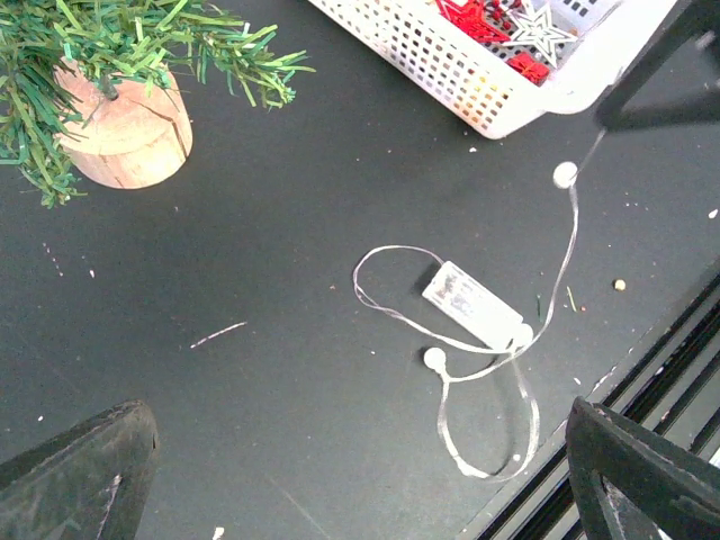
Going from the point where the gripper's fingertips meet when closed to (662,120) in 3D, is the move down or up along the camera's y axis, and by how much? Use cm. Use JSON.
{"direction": "up", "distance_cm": 11.3}

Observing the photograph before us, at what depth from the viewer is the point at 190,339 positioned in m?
0.320

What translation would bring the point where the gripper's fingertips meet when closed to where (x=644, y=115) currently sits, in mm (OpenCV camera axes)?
(152, -118, 140)

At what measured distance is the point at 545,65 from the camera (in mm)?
402

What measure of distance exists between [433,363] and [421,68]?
0.257 meters

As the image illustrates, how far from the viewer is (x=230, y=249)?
344mm

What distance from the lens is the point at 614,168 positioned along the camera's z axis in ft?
1.412

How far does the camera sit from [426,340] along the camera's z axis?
34.8 cm

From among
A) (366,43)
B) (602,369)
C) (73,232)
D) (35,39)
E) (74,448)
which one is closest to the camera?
(74,448)

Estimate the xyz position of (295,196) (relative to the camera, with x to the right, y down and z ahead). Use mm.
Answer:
(-55, -63, 367)

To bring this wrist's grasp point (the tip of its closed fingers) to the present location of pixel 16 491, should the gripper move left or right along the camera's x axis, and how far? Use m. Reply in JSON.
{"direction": "left", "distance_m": 0.047}

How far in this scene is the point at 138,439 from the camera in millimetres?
88

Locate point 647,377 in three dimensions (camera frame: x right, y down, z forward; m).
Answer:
(0.245, 0.090, 0.375)

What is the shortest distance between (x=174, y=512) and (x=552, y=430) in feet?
0.917

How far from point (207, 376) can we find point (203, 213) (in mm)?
127

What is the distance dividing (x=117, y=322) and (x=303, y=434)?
0.510 feet

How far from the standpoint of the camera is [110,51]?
148 mm

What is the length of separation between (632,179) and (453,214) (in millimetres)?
196

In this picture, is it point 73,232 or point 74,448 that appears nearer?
point 74,448

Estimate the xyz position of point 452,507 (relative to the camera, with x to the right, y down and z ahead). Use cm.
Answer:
(6.5, 16.8, 31.5)

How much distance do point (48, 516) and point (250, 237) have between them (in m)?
0.295

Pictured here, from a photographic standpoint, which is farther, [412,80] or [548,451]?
[412,80]

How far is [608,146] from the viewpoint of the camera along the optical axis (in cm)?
43.7

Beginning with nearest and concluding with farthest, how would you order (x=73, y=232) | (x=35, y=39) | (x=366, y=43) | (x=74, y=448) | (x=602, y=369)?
1. (x=74, y=448)
2. (x=35, y=39)
3. (x=73, y=232)
4. (x=602, y=369)
5. (x=366, y=43)

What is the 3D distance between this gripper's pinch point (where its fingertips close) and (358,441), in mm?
239

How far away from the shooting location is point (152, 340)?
0.315 meters

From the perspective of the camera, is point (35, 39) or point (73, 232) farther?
point (73, 232)
